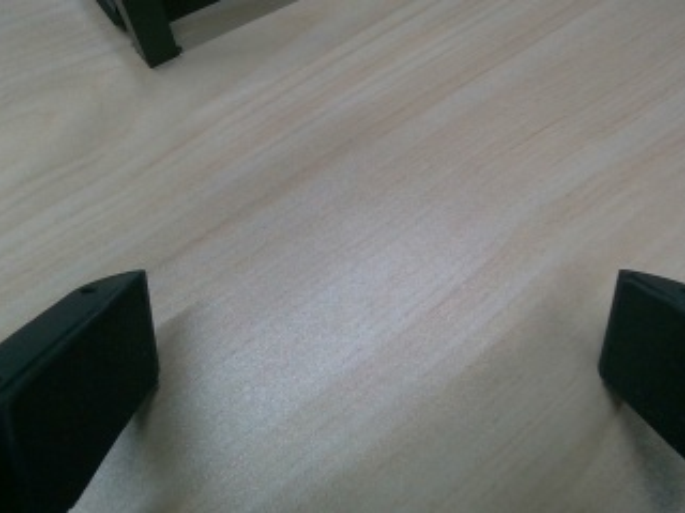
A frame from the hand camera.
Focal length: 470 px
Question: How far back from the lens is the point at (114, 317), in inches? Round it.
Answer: Its depth is about 3 inches.

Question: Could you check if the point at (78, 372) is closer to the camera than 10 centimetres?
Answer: Yes.

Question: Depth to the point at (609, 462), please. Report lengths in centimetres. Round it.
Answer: Approximately 8 centimetres.

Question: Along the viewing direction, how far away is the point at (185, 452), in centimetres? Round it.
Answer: Close to 8 centimetres.

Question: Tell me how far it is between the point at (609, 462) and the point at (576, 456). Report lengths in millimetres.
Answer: Roughly 6 millimetres in a straight line.

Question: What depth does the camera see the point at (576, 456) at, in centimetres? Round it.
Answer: 8 centimetres or so.

